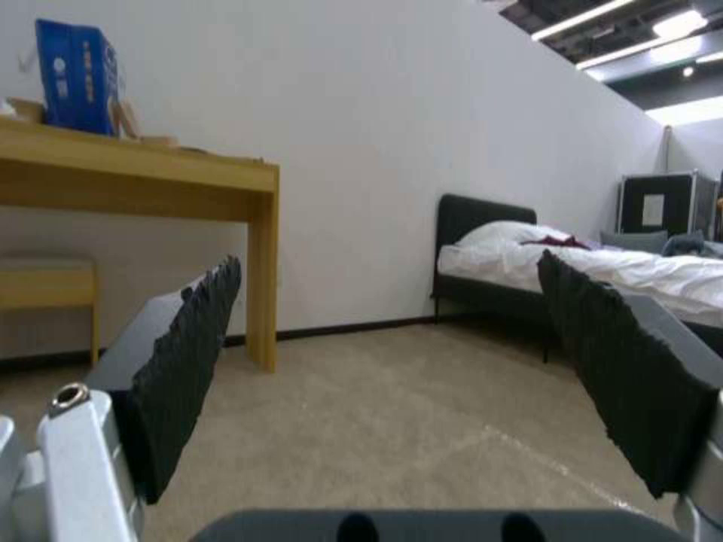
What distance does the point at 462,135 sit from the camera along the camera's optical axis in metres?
3.187

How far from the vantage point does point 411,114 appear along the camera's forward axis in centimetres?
284.7

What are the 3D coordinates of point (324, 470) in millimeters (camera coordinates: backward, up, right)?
(-1149, -470, -123)

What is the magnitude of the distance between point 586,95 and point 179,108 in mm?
4405

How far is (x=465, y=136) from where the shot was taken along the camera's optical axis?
3206mm

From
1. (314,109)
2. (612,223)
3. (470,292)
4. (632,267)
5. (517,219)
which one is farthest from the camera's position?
(612,223)

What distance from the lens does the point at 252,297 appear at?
207.2 cm

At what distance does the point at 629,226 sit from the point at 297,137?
4690 mm

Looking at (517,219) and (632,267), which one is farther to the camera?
(517,219)

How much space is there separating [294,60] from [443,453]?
1.916 metres

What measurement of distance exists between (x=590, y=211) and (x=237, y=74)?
4.318 m

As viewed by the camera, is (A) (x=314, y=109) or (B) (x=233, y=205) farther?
(A) (x=314, y=109)

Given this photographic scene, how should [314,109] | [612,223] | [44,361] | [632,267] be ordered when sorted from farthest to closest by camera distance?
[612,223]
[314,109]
[632,267]
[44,361]

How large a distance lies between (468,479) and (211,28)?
81.99 inches

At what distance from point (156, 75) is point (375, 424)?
170.3 centimetres

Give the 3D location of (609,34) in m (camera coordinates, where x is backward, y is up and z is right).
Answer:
(-7.214, 3.507, 4.845)

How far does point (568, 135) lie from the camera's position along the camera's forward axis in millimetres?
4142

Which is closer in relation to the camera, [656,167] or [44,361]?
[44,361]

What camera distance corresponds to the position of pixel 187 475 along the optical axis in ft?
3.526

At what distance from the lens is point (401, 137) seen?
2.814 metres

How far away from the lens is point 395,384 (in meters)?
1.850

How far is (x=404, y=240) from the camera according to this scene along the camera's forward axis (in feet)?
9.491

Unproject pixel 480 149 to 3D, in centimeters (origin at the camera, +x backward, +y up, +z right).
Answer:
(-332.1, 82.7, 105.2)
